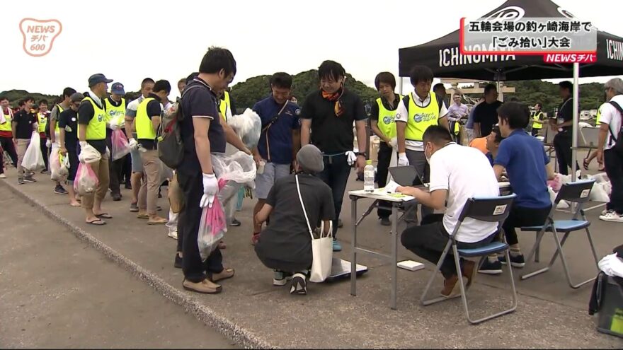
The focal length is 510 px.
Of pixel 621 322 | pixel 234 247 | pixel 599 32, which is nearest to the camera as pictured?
pixel 621 322

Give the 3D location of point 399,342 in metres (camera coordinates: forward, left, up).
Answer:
(2.97, -0.51, -0.98)

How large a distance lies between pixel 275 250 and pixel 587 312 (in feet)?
7.14

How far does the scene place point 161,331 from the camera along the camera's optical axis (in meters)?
3.51

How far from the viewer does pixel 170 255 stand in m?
5.07

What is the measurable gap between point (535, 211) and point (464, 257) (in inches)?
39.6

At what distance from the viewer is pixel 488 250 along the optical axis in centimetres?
339

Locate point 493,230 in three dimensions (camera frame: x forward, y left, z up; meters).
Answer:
(3.55, -1.27, -0.38)

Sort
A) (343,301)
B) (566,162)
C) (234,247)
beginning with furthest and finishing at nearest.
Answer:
1. (566,162)
2. (234,247)
3. (343,301)

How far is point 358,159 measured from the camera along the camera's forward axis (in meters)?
5.39

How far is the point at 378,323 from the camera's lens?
328 cm

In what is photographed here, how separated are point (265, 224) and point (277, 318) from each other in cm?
272

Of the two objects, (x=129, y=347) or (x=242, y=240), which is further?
(x=242, y=240)

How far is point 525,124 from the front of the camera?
419 cm

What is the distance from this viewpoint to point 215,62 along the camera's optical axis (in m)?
3.74

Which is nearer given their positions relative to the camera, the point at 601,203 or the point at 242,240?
the point at 242,240

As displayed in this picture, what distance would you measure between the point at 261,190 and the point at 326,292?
1.63 meters

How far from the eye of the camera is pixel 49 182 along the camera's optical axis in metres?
11.2

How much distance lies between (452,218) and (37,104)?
13.5 m

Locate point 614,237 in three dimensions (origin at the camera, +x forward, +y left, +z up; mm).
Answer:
(5469, -3252, -668)

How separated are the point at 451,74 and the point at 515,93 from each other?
2182 centimetres

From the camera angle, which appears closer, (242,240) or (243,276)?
(243,276)

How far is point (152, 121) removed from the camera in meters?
6.37
